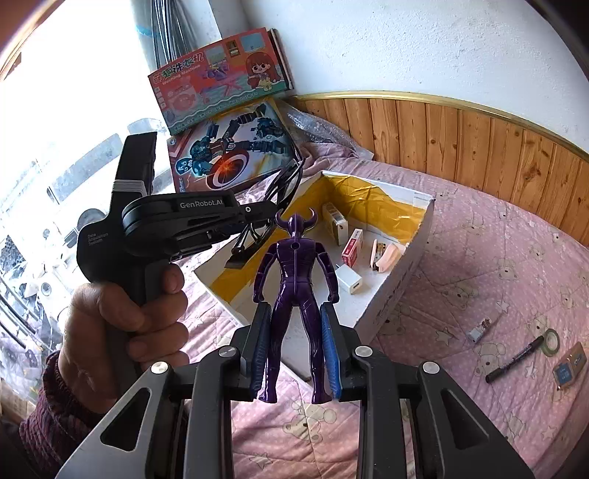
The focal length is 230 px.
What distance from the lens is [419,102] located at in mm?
435

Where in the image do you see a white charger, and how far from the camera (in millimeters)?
(350, 282), 343 millimeters

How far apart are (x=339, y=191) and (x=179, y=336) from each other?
37.4 centimetres

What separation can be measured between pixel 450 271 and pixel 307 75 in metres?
0.752

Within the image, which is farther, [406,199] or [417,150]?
[417,150]

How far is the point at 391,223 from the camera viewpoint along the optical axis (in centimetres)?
38.7

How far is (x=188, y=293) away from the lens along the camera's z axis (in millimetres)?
441

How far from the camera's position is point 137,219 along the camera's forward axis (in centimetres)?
11.3

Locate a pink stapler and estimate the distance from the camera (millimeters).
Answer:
[387,256], 358 millimeters

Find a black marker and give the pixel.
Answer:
(515,361)

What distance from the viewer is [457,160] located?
0.456 meters

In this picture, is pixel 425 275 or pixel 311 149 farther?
pixel 311 149

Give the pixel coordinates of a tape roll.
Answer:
[550,341]

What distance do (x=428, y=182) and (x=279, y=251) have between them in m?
0.566

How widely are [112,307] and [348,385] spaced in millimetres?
139

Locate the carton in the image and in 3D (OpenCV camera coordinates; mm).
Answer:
[335,221], at (75, -51, 405)

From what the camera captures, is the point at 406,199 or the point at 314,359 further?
the point at 406,199

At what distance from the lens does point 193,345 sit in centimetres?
34.4

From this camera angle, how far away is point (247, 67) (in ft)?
2.015

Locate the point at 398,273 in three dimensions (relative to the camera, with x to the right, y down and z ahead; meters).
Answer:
(0.115, 0.026, 0.232)

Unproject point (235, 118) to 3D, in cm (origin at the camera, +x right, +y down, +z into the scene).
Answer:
(-21.0, -47.3, 69.9)

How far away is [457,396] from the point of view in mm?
47

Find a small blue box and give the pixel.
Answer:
(569, 367)
